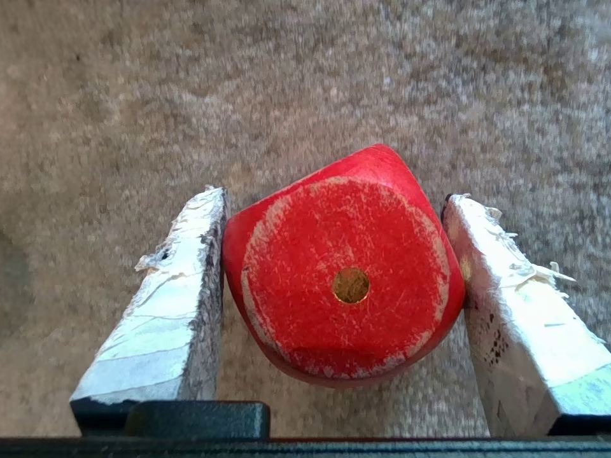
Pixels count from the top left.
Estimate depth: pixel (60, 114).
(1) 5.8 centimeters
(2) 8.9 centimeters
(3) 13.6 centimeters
3
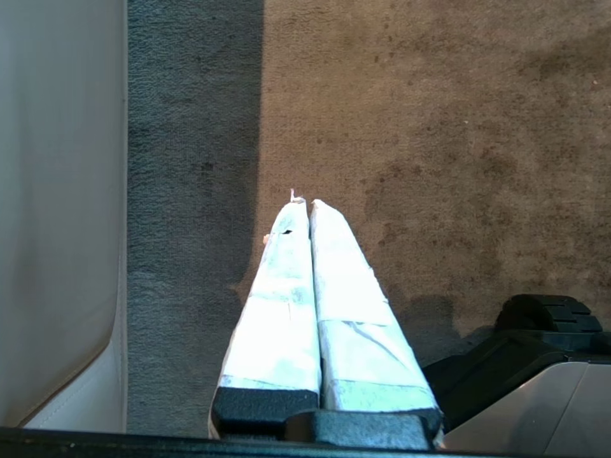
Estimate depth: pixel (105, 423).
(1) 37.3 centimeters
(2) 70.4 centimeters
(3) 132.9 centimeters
1
